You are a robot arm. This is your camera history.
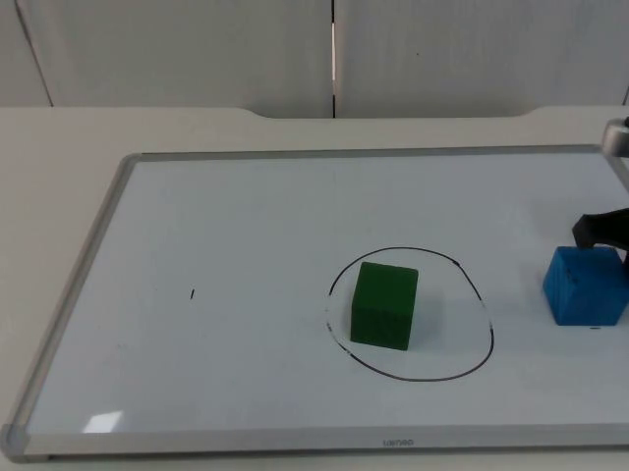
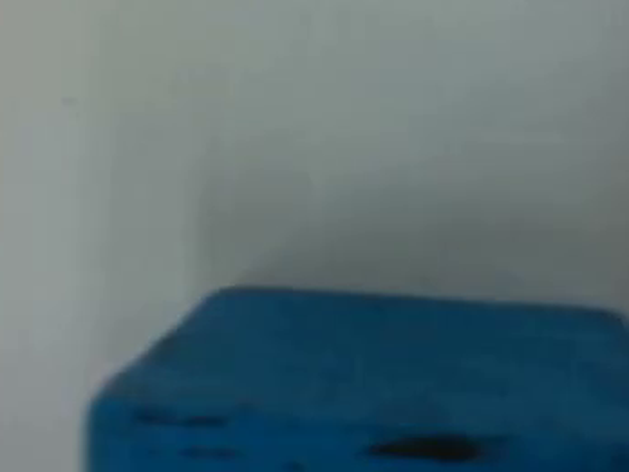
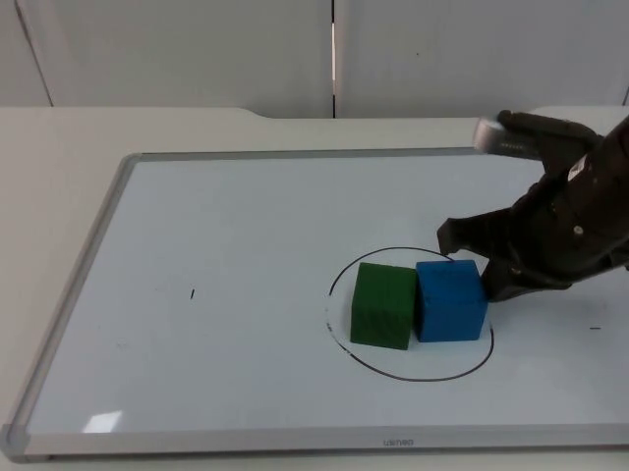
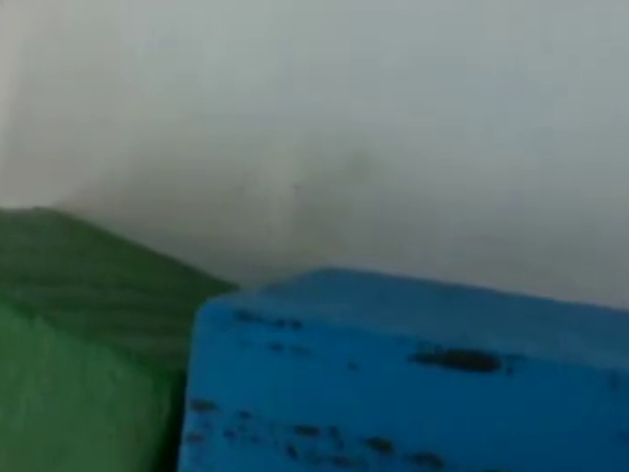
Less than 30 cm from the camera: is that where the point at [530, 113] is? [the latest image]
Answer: Yes
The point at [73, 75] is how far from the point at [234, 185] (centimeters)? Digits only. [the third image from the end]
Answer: 2.7
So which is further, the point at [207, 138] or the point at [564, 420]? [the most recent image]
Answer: point at [207, 138]
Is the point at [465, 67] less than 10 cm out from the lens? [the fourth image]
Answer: No
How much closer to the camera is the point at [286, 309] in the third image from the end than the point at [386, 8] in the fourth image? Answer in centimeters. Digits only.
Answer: 3.1
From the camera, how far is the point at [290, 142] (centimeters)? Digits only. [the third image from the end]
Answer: 14.9
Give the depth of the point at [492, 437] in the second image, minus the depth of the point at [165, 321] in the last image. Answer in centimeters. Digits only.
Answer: -4.6
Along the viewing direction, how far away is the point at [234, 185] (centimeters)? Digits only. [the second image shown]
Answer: 15.1
